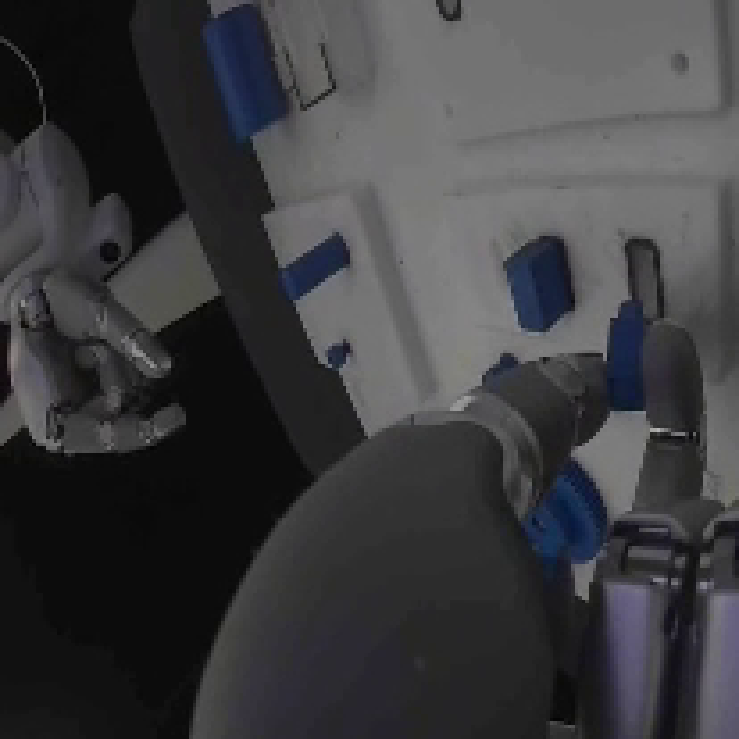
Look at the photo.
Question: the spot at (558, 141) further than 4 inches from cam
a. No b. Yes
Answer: b

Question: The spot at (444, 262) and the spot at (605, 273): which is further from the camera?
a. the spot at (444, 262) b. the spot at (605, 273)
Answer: a

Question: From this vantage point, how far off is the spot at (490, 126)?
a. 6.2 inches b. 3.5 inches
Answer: a

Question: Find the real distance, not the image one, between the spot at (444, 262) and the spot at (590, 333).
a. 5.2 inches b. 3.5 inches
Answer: b

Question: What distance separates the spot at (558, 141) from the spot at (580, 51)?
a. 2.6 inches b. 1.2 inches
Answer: b

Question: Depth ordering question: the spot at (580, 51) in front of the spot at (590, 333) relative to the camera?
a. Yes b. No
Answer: a

